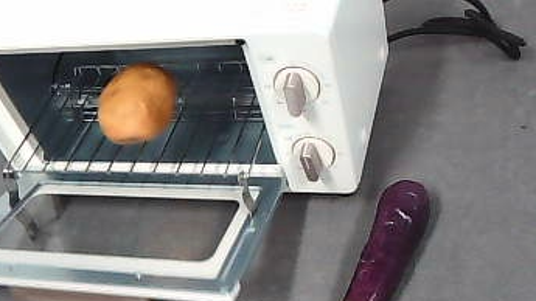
How far is the orange-brown potato at 139,96 from me, looking through this camera? I need it in m. 0.613 meters
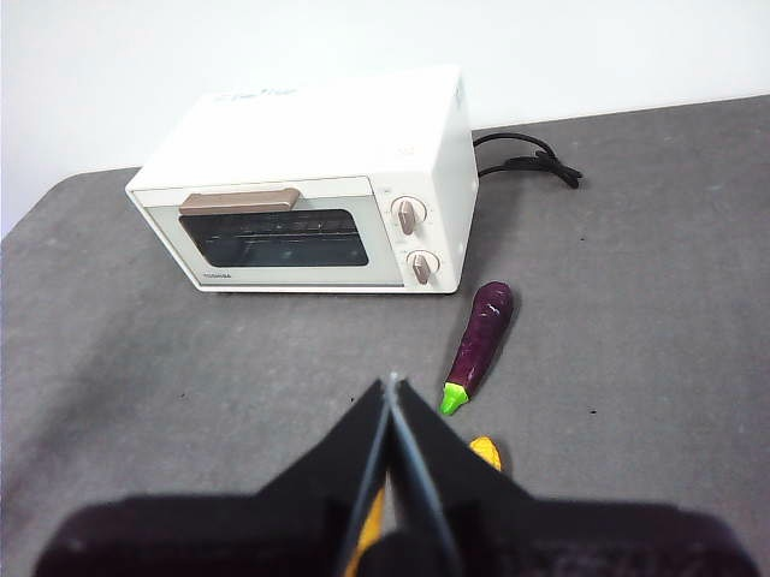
How far is the eggplant at 493,301 from me, looking through this camera? I need it in m. 0.591 meters
